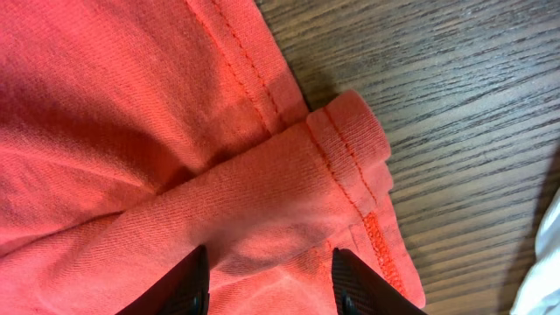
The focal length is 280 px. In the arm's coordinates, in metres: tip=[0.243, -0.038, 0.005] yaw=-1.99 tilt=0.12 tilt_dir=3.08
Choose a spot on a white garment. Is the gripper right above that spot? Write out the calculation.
White garment: at (537, 301)
Spot straight below the gripper: (276, 248)
Error right in the picture: about 0.127 m
Error up in the picture: about -0.051 m
Picture right, in the arm's axes = (cos(yaw), sin(yaw)) = (cos(-1.99), sin(-1.99)) = (-0.407, -0.913)
Picture up, in the arm's axes = (-sin(yaw), cos(yaw)) = (0.913, -0.407)
Move = error right * picture right + error up * picture up = 0.127 * (-0.407, -0.913) + (-0.051) * (0.913, -0.407) = (-0.098, -0.095) m
Target = tip + move = (0.243, -0.038) + (-0.098, -0.095) = (0.145, -0.133) m
Length of the move = sqrt((-0.098)^2 + (-0.095)^2) = 0.136 m
Lined up (within 0.02 m)? 0.136 >= 0.02, so no
